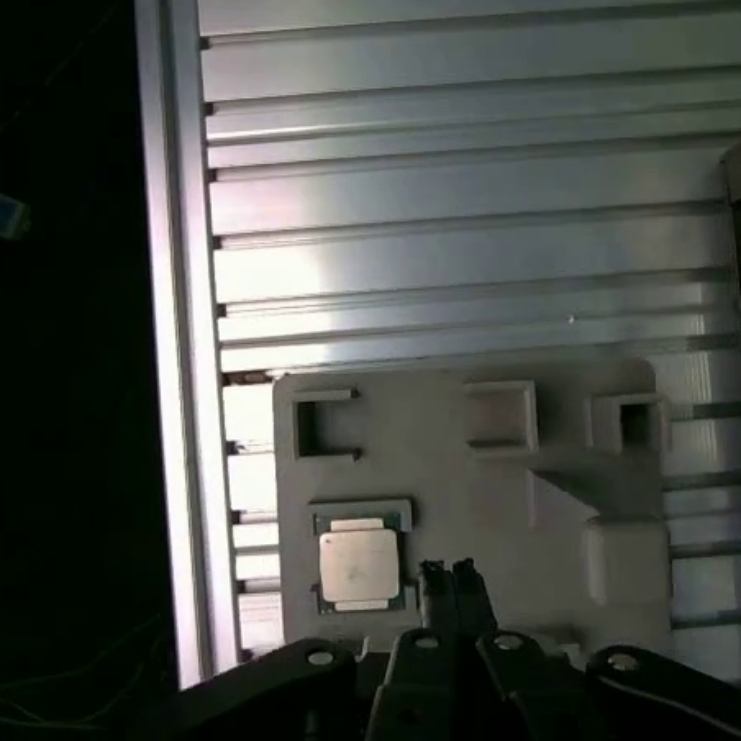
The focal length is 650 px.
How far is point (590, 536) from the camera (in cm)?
23.0
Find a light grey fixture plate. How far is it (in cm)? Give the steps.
Location: (525, 474)
Edges: (279, 512), (661, 504)
Span in pixels = √((661 - 279)² + (512 - 504)²) = 382 px
Actual span ≈ 21.5 cm
Distance = focal length · actual span / span in pixels = 650 · 21.5 / 382 = 36.6 cm
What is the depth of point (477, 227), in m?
0.38
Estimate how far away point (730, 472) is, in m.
0.37
